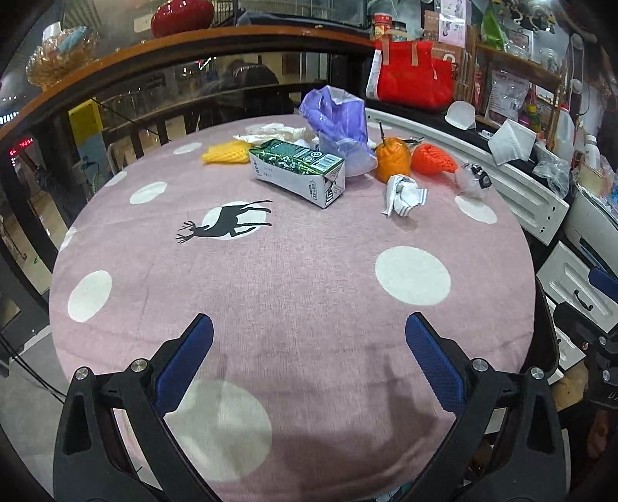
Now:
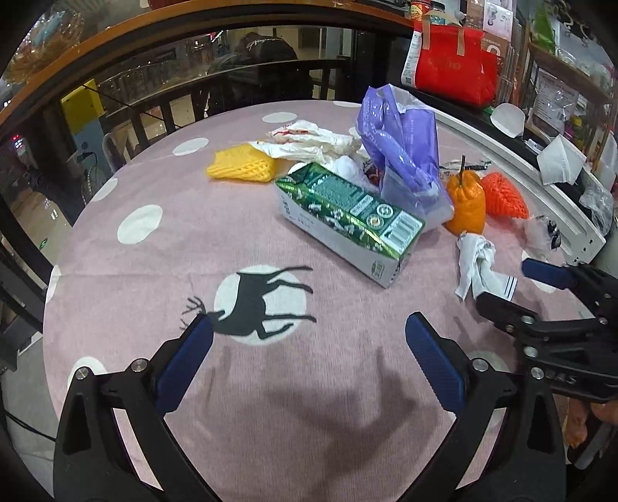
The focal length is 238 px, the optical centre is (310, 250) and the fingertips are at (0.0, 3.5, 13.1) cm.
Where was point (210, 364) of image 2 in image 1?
[194, 253]
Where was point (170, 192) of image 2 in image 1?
[173, 173]
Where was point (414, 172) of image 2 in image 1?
[333, 129]
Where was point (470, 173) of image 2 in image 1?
[393, 138]
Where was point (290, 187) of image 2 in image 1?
[257, 151]
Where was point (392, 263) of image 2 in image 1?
[319, 179]
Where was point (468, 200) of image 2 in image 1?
[390, 154]
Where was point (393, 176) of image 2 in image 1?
[323, 135]
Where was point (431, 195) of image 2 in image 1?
[347, 141]
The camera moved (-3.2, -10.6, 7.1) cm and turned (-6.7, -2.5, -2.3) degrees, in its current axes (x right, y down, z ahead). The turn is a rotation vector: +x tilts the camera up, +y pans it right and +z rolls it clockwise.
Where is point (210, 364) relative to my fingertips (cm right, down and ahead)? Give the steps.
Same point in image 1: (194, 253)
Lens distortion: too large to triangulate
Depth by eye ≈ 14.2 cm
Right of the camera ≈ -7.0 cm
Down from the camera ≈ 8.0 cm
Offset = (right, down, depth) − fingertips = (-7.0, 8.0, 14.2) − (0.0, 3.5, 13.1) = (-7.0, 4.5, 1.1) cm
Between the fingers? no
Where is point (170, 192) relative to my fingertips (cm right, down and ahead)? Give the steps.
Same point in image 1: (173, 173)
Lens distortion: too large to triangulate
Depth by eye ≈ 27.2 cm
Right of the camera ≈ -18.6 cm
Down from the camera ≈ -7.7 cm
Offset = (right, down, depth) − fingertips = (-18.6, -7.7, 27.2) − (0.0, 3.5, 13.1) = (-18.6, -11.2, 14.1) cm
Between the fingers? no
